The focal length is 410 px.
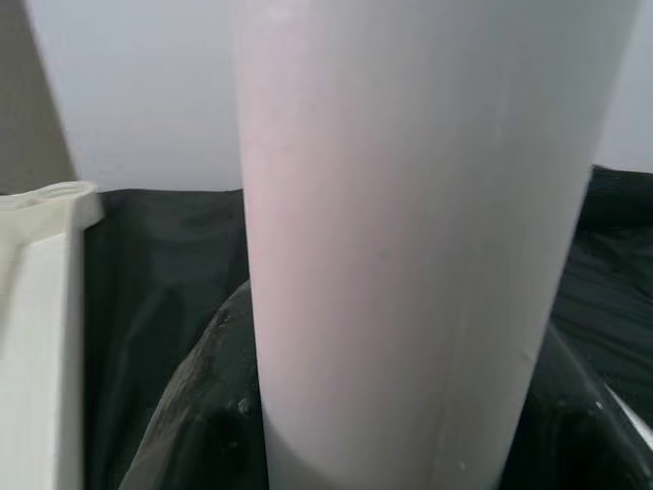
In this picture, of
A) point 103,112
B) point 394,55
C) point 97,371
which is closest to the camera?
point 394,55

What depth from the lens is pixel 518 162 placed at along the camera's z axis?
5.0 centimetres

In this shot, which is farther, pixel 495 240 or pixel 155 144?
pixel 155 144

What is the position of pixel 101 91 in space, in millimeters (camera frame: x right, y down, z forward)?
(-244, -164, 449)

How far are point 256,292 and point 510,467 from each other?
4.5 centimetres

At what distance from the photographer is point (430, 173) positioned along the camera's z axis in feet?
0.158

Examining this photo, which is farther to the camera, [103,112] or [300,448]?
[103,112]

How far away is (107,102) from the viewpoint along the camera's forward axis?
0.452 metres

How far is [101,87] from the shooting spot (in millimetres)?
447

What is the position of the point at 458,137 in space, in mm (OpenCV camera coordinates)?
(15, -12, 47)

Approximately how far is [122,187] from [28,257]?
5.51 inches

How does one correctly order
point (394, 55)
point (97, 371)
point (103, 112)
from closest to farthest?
point (394, 55)
point (97, 371)
point (103, 112)

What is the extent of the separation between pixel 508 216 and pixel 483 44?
0.069 ft

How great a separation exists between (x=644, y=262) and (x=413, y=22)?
43.3 centimetres

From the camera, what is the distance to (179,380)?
6.1 cm

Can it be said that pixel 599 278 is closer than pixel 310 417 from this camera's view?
No

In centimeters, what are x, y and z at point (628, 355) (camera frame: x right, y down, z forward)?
(21.9, 8.2, 29.6)

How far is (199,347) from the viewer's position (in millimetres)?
65

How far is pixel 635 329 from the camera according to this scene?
1.050 ft

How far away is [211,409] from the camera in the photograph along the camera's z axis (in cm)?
5.5

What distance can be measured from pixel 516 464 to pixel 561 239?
33 mm

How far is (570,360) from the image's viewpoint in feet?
0.199

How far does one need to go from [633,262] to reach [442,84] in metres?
0.426
